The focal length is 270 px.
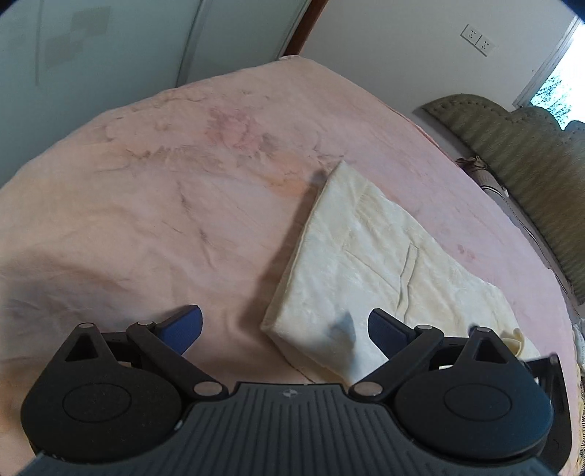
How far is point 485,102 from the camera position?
1.01 m

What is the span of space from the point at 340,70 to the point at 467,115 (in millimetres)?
737

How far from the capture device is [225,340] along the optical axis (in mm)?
136

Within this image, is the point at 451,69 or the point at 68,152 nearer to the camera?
the point at 68,152

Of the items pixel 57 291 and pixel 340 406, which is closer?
pixel 340 406

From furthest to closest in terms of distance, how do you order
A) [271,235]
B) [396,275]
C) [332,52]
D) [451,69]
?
[332,52] → [451,69] → [396,275] → [271,235]

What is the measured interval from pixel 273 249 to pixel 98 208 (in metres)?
0.12

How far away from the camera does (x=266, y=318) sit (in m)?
0.15

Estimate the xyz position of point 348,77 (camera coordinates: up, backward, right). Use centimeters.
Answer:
(93.0, -127.6, 32.3)

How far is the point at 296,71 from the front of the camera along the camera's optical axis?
1.457ft

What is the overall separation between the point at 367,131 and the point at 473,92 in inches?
47.27

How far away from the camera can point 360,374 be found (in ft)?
0.48

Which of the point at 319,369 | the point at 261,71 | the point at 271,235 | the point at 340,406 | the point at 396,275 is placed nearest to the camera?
the point at 340,406

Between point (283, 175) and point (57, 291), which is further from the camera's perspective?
point (283, 175)

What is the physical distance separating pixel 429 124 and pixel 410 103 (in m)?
0.15

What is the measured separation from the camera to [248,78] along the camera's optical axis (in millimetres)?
324

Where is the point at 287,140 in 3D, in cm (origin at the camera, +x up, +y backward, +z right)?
(11.0, -27.0, -0.3)

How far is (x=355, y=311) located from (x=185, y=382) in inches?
5.20

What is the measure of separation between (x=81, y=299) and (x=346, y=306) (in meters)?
0.16

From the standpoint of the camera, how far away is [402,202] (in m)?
0.34

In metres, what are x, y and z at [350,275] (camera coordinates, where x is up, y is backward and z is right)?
(-0.020, -0.192, 0.043)

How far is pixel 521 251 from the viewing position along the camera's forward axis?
0.56 m

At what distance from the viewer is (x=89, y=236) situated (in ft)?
0.40
